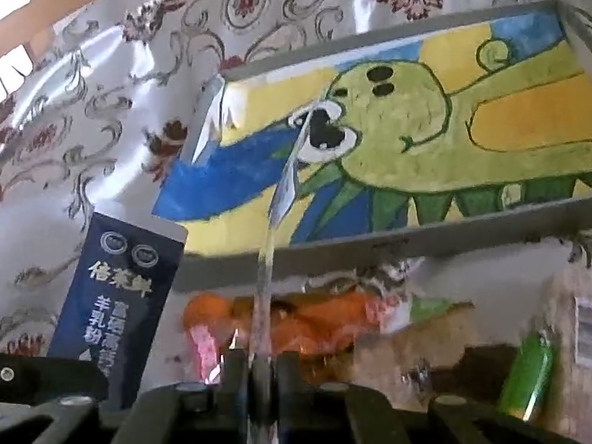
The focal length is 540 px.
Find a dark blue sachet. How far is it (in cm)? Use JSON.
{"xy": [123, 311], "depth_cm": 22.1}
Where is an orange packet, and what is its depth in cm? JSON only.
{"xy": [311, 311], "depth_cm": 27.4}
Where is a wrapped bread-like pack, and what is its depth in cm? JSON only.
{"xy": [589, 340], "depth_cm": 18.5}
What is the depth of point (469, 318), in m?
0.25
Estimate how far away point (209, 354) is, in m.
0.28
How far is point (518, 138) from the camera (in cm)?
36.2
